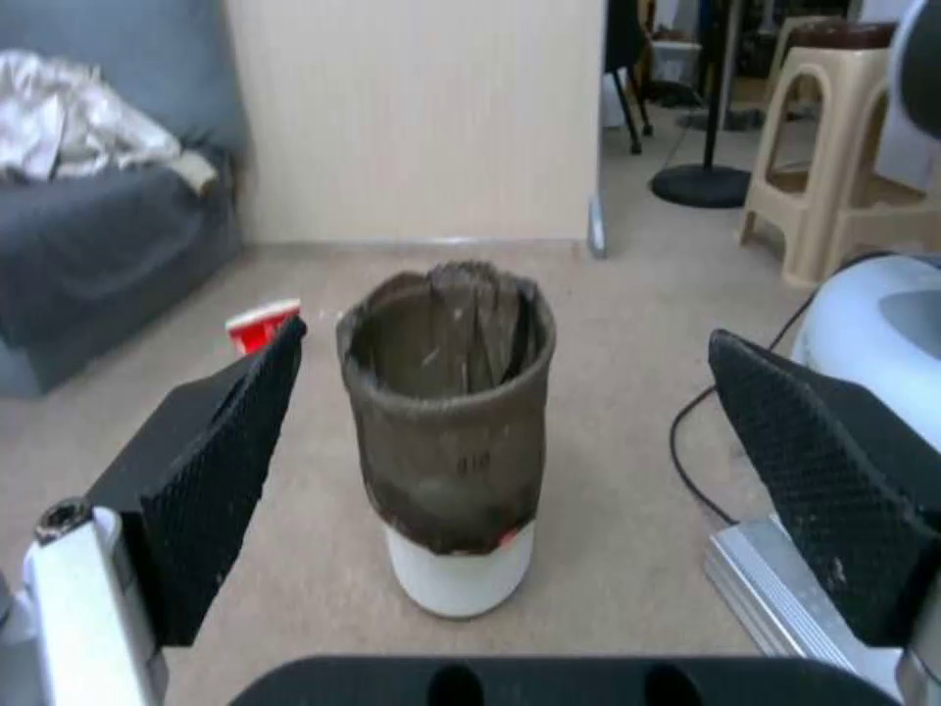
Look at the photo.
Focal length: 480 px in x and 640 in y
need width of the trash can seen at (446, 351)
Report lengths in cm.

~20.4cm

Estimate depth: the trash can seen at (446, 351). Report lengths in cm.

~67.6cm

